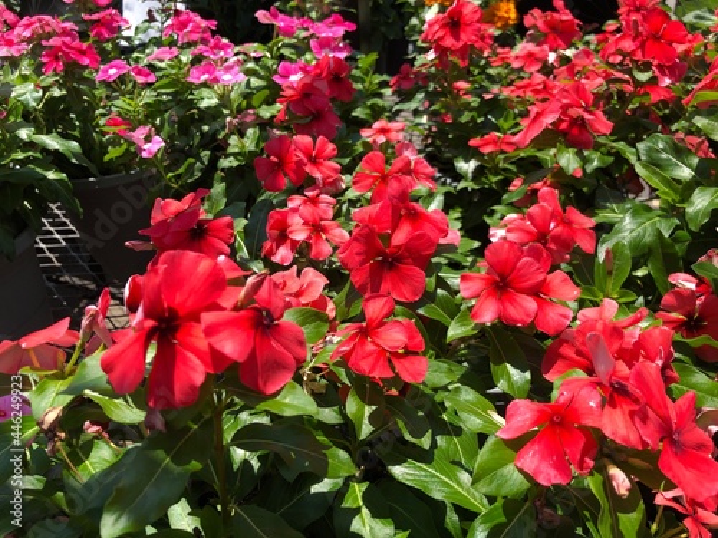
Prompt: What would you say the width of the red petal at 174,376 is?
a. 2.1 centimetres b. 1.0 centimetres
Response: a. 2.1 centimetres

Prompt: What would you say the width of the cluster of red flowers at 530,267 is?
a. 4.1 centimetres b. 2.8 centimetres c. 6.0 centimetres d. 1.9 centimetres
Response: c. 6.0 centimetres

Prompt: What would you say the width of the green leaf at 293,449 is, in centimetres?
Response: 2.0 centimetres

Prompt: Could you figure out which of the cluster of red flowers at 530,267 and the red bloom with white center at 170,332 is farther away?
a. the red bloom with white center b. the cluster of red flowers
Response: b. the cluster of red flowers

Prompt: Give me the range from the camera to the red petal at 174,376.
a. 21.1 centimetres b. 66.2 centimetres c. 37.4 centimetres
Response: c. 37.4 centimetres

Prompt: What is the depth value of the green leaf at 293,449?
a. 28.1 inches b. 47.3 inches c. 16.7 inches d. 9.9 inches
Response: c. 16.7 inches

